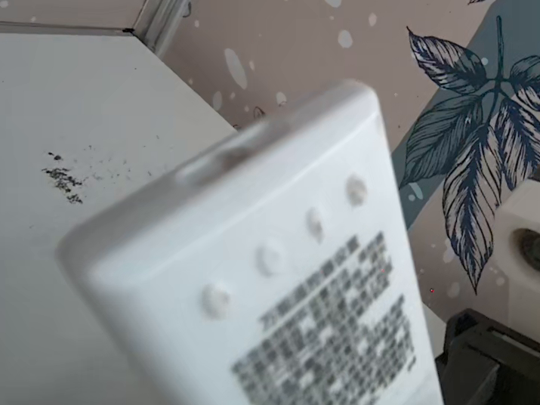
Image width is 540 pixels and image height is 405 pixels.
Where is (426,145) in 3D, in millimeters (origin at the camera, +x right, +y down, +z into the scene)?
(225, -78, 714)

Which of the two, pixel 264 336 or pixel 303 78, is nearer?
pixel 264 336

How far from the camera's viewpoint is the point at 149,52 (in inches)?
33.45

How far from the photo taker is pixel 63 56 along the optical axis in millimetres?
735

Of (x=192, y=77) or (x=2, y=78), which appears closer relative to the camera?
(x=2, y=78)

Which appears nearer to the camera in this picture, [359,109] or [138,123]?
[359,109]

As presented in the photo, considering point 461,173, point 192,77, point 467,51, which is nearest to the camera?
point 467,51

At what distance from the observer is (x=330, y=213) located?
80 millimetres

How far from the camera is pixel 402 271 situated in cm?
9.4

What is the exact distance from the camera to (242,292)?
7.6cm

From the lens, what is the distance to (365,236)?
0.086 meters

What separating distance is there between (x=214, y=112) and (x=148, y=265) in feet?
2.525

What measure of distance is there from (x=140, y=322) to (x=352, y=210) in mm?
32

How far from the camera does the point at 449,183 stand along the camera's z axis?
0.709 m

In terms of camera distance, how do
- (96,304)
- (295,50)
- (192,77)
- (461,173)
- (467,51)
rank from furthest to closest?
(192,77) → (295,50) → (461,173) → (467,51) → (96,304)

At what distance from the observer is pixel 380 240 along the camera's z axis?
0.088 m

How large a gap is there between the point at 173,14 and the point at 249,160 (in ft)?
2.860

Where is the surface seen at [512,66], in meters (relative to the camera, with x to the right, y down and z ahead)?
(0.317, -0.171, 0.613)

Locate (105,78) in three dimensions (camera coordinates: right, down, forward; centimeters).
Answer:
(-19.3, -15.0, 74.2)

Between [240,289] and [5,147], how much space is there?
1.825ft

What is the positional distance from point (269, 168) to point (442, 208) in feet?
2.298

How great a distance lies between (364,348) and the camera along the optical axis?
0.094 meters

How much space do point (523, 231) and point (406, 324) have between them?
85 mm
